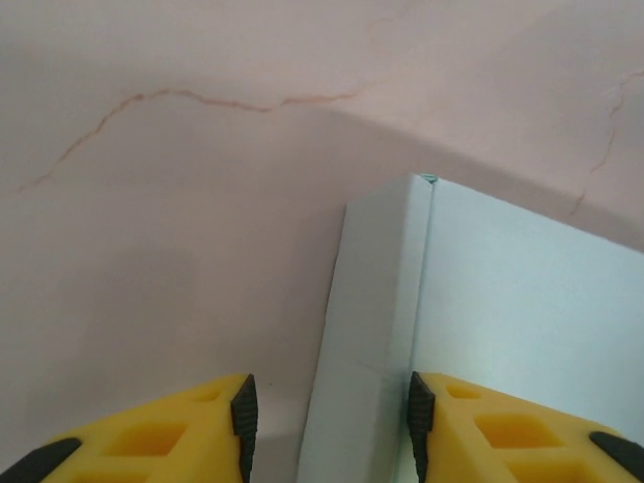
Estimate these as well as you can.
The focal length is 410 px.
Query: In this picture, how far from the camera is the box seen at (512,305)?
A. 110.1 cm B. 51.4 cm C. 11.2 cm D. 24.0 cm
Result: C
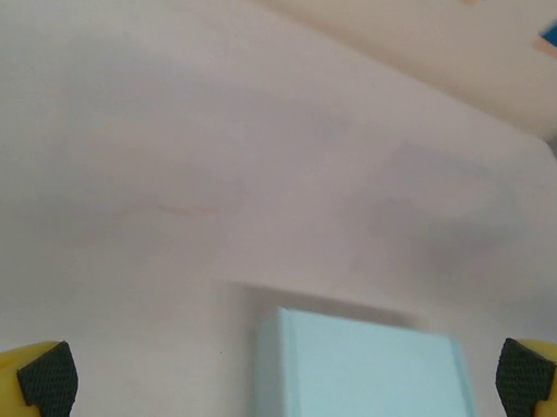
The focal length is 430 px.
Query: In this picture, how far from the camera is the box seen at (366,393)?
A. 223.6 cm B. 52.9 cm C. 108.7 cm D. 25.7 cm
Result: D
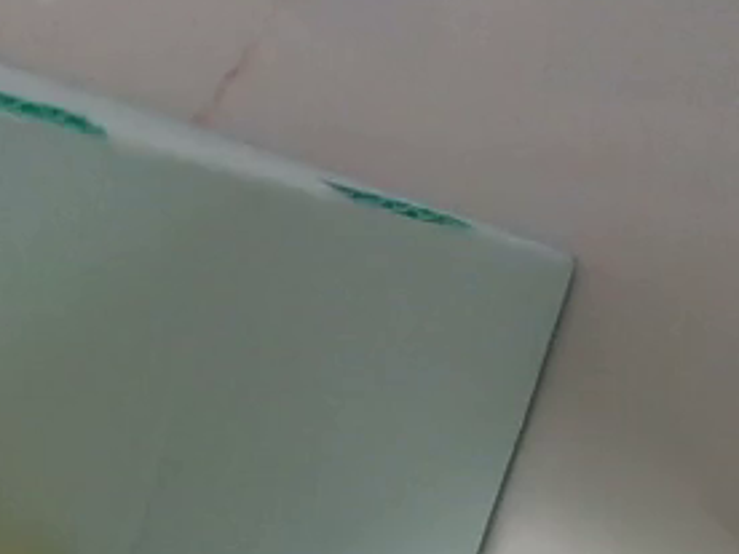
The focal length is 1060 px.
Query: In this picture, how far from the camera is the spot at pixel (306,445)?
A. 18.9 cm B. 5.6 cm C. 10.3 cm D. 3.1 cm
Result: C
